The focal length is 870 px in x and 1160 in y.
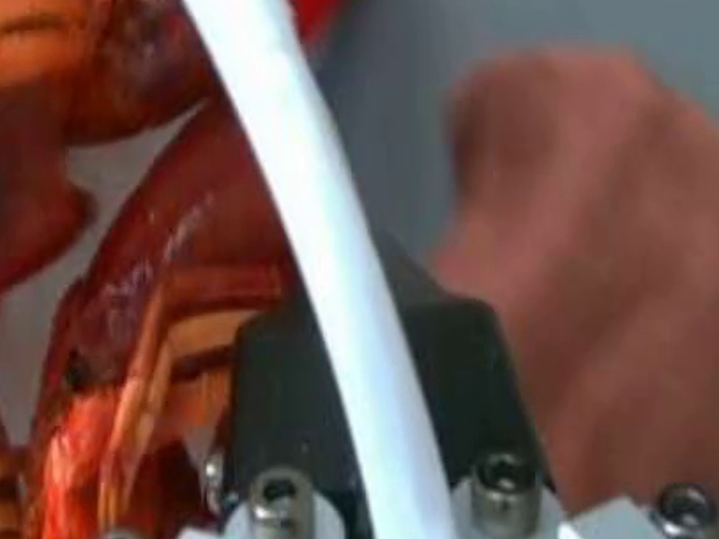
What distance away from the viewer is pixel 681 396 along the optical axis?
0.940ft

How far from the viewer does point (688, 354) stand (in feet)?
0.938

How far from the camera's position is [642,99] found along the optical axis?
301mm

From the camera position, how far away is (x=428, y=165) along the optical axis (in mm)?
370

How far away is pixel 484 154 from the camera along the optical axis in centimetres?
34.7

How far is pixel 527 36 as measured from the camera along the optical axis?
339 millimetres

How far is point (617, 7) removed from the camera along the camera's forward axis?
313mm

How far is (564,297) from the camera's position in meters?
0.318
